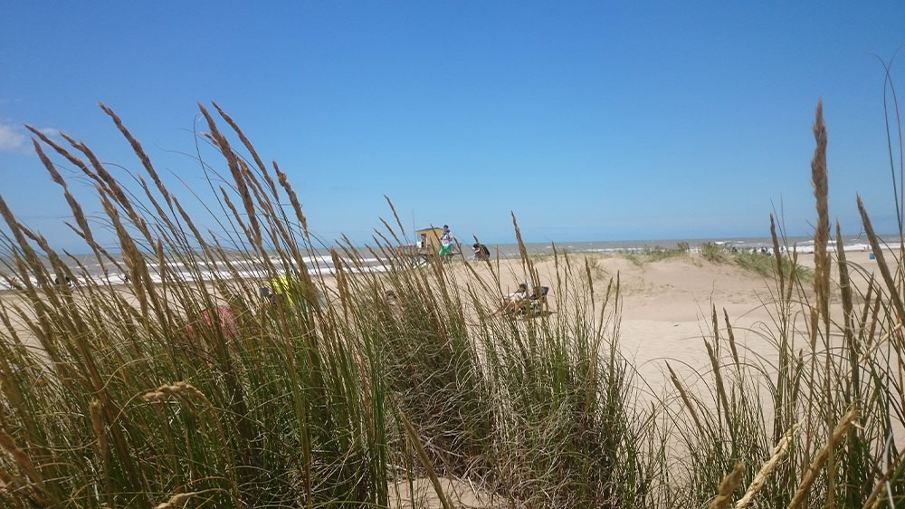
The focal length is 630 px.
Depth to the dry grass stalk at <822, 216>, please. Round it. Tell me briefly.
The z-distance from the camera to the dry grass stalk at <822, 216> is 0.66 m.
